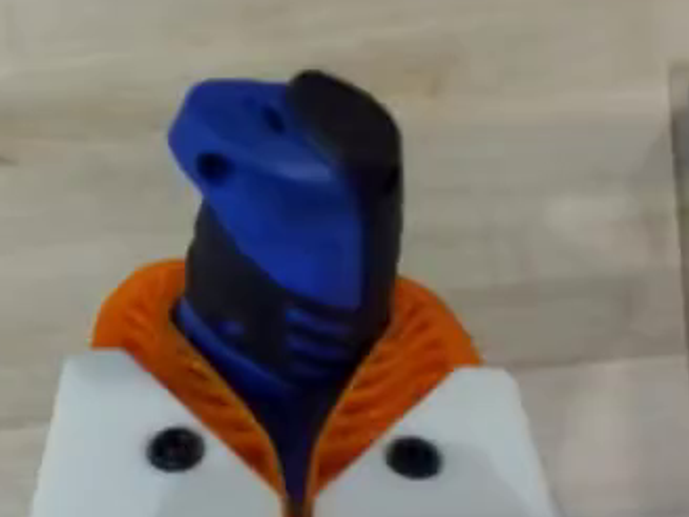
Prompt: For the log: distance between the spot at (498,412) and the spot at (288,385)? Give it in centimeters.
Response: around 4 centimeters

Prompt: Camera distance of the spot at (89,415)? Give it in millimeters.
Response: around 126 millimeters

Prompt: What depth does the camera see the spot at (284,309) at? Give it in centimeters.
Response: around 15 centimeters

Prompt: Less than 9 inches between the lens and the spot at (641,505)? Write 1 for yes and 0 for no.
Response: 0

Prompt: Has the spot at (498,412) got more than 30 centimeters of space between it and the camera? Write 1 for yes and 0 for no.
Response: 0

